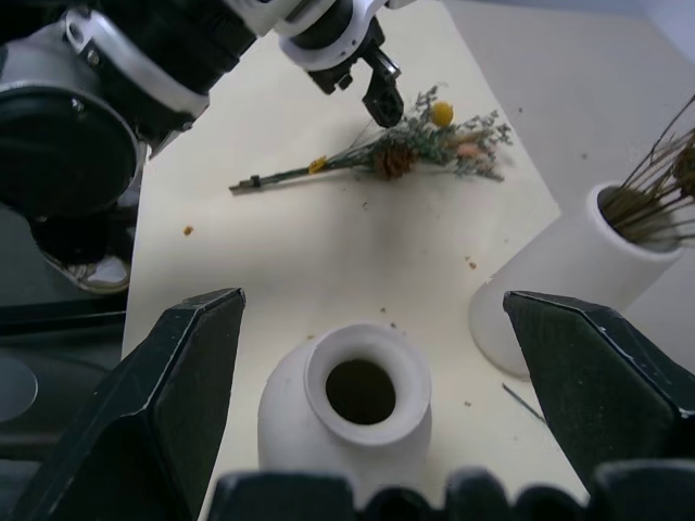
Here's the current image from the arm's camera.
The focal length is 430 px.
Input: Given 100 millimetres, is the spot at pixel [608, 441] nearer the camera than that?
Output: yep
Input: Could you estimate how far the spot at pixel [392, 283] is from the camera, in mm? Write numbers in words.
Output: three hundred forty-three millimetres
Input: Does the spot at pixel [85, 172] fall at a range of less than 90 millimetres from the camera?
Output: nope
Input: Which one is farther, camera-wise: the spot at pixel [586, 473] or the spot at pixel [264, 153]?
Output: the spot at pixel [264, 153]
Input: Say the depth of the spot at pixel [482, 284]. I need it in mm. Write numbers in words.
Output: three hundred thirty-nine millimetres
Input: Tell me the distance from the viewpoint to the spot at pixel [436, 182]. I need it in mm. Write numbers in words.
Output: four hundred twenty millimetres
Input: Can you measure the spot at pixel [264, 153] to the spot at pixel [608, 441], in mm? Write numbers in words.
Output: three hundred seventy-five millimetres
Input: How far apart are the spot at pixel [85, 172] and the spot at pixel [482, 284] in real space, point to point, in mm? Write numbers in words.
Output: two hundred seventy-seven millimetres
